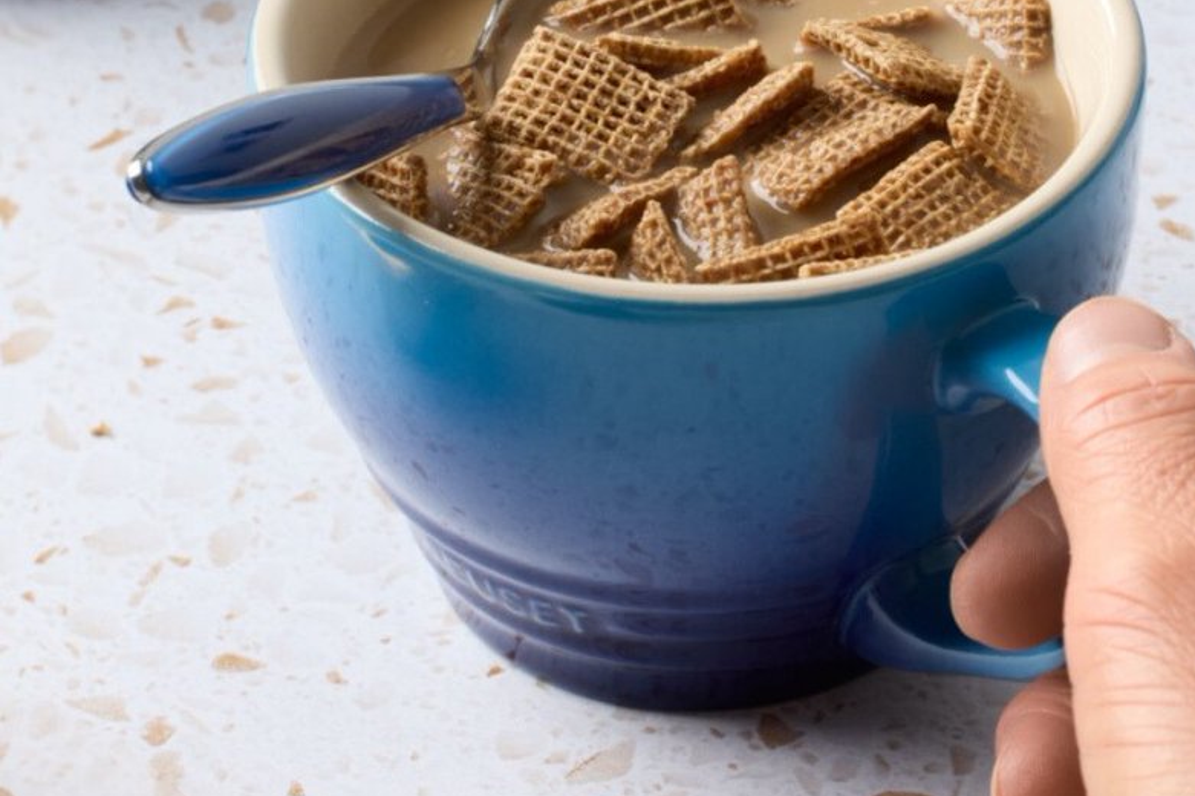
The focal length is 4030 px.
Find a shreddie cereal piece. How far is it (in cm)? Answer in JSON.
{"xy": [586, 107], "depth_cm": 52.4}
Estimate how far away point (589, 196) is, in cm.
52.2
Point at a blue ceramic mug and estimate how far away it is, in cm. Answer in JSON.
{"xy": [703, 395], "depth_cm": 48.6}
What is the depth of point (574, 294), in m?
0.481
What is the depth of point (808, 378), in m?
0.487
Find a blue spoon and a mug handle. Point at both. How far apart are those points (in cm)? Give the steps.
Blue spoon: at (337, 114), depth: about 49.6 cm
Mug handle: at (924, 576), depth: about 53.0 cm
Difference in the image plane: about 9.6 cm
Depth difference = 53.0 - 49.6 = 3.4 cm
Total distance = sqrt(difference in the image plane^2 + depth difference^2) = sqrt(9.6^2 + 3.4^2) = 10.2 cm
